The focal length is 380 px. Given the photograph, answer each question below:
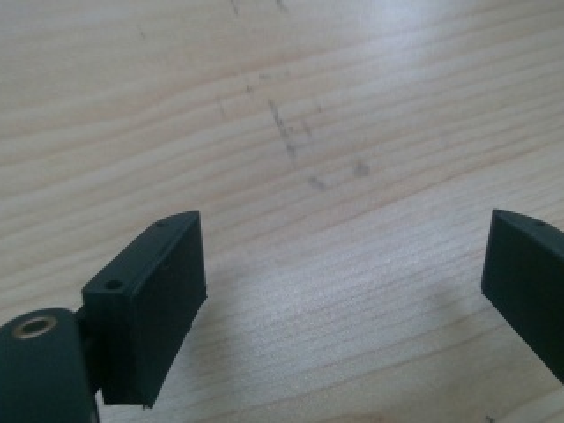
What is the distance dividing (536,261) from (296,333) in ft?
0.236

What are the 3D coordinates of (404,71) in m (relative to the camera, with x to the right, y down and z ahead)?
(0.054, -0.062, 0.166)

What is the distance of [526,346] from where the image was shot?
0.116 m

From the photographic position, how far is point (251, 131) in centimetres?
15.6

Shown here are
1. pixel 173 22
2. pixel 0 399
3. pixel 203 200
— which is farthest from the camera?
pixel 173 22

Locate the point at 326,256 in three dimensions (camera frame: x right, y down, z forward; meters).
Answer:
(0.016, 0.016, 0.132)

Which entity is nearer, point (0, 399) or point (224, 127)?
point (0, 399)

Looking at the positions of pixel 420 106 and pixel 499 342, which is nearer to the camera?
pixel 499 342

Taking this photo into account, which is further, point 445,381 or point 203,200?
point 203,200

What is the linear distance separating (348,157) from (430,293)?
5.9 cm

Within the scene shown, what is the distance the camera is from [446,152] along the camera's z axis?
14.7cm

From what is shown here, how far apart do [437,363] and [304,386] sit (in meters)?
0.042

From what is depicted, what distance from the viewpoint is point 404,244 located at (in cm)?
13.2

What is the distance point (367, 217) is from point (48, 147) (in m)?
0.128

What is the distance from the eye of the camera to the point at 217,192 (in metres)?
0.145

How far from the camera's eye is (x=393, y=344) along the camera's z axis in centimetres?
11.9

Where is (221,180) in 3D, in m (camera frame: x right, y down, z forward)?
(-0.023, -0.012, 0.147)

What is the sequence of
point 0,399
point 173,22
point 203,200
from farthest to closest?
point 173,22 → point 203,200 → point 0,399

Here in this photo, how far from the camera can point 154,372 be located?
74 millimetres

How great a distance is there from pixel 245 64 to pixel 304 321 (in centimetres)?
11.1

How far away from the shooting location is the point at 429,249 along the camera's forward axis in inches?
5.16

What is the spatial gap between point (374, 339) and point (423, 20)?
0.150 meters

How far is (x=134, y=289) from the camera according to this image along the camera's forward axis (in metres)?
0.067
